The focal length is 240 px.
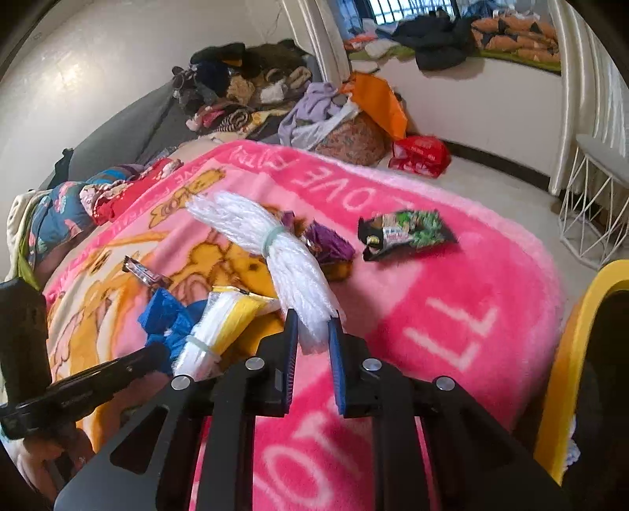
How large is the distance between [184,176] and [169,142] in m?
1.43

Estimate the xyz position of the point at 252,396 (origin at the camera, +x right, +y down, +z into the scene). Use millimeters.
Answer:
(-19, 44, 66)

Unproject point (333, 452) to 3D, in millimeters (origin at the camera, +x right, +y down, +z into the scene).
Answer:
(12, 108, 101)

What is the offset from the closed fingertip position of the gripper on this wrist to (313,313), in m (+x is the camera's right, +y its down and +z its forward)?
(-0.001, -0.010, -0.017)

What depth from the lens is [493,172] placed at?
1001mm

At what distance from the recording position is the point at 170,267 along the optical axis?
10.36 inches

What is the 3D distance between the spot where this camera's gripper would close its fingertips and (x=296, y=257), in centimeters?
3.8

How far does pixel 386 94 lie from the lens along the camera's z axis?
3.533 feet

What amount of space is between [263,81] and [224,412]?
1.70m

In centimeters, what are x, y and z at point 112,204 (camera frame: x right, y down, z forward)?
(-91.8, -24.1, 79.8)

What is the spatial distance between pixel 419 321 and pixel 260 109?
1.65m

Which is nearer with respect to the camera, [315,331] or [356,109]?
[315,331]

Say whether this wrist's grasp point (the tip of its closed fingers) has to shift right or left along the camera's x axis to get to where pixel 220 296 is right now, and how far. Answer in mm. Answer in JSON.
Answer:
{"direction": "left", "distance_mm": 72}

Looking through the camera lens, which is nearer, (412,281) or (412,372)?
(412,372)

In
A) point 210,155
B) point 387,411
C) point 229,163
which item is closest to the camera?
point 387,411

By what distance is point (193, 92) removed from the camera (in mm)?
1176

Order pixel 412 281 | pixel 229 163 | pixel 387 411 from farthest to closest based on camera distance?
pixel 229 163, pixel 412 281, pixel 387 411

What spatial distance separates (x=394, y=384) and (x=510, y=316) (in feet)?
0.40

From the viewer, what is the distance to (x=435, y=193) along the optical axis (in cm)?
22.8

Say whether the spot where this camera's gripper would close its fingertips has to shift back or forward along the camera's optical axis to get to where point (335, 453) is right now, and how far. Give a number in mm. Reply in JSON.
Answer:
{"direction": "back", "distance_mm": 28}

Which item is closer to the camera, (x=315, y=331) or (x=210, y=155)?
(x=315, y=331)

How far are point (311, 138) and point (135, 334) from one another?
1.26m

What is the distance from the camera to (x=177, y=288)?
231 mm

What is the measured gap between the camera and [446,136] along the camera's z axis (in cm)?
115.9

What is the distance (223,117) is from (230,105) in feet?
0.31

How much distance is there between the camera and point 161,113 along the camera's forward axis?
1.40m

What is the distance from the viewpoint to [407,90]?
1.13m
